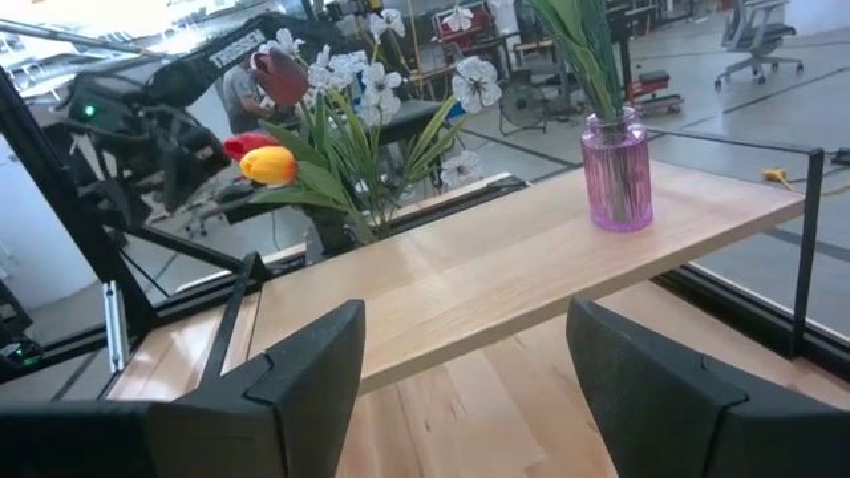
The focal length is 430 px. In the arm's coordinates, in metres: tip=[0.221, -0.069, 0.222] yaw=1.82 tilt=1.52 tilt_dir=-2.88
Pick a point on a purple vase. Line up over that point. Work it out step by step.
Purple vase: pixel (615, 146)
Spot straight below the gripper: below the image
Gap right in the image ≈ 0.119 m
Gap up in the image ≈ 0.206 m
Image right, in the arm's axes = (cos(yaw), sin(yaw)) = (cos(1.82), sin(1.82)) = (-0.247, 0.969)
Image up, in the arm's axes = (-sin(yaw), cos(yaw)) = (-0.969, -0.247)
Move = gap right × image right + gap up × image up = 0.119 × (-0.247, 0.969) + 0.206 × (-0.969, -0.247) = (-0.229, 0.064) m
Goal = tip + move = (0.221, -0.069) + (-0.229, 0.064) = (-0.008, -0.005) m
Length of the move = √((-0.229)² + 0.064²) = 0.238 m
Lined up to begin with (within 0.02 m)? 0.238 ≥ 0.02, so no
